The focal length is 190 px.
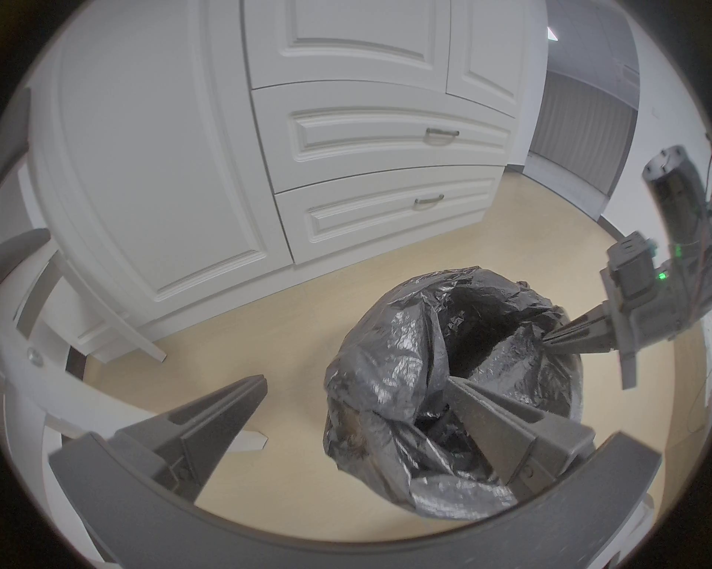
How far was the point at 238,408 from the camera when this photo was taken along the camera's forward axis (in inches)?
2.56

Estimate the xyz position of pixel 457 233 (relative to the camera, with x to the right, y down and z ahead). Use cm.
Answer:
(39.4, -20.0, 67.0)

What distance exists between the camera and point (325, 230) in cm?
43.2

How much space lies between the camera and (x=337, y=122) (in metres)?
0.273

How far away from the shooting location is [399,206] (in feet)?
1.552

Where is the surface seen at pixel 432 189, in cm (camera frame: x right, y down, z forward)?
(21.8, -26.9, 48.0)

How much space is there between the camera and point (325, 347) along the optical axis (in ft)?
1.324

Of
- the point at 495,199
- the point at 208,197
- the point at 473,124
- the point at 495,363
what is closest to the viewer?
the point at 495,363

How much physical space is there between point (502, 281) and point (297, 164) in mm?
361

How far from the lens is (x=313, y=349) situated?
1.311 feet

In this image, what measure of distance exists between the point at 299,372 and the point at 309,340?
0.247 feet

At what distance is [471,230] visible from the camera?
2.255 feet

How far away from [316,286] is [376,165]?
0.335 meters

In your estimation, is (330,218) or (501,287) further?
(330,218)

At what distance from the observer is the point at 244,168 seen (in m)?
0.263

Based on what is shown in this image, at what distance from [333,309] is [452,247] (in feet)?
1.508

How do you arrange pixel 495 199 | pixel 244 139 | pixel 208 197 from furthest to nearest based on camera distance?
pixel 495 199, pixel 208 197, pixel 244 139

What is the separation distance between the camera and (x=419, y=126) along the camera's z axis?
1.088 feet

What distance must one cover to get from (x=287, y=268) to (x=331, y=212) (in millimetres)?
174

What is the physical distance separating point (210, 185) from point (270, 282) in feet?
0.886

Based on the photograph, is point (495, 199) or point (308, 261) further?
point (495, 199)

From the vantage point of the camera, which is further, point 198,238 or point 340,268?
point 340,268

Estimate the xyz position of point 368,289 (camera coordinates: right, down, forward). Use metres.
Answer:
(0.037, 0.011, 0.504)
